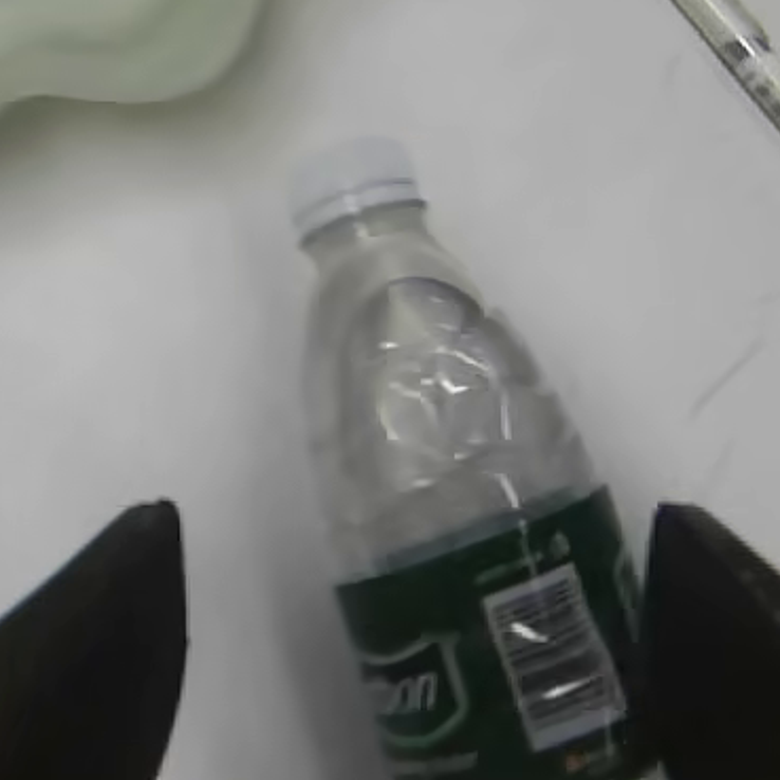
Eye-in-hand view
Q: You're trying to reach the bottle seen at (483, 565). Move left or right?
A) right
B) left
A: A)
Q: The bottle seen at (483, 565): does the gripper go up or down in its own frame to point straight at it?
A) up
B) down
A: B)
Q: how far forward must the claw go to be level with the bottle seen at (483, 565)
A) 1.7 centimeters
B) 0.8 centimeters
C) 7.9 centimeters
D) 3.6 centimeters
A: C)
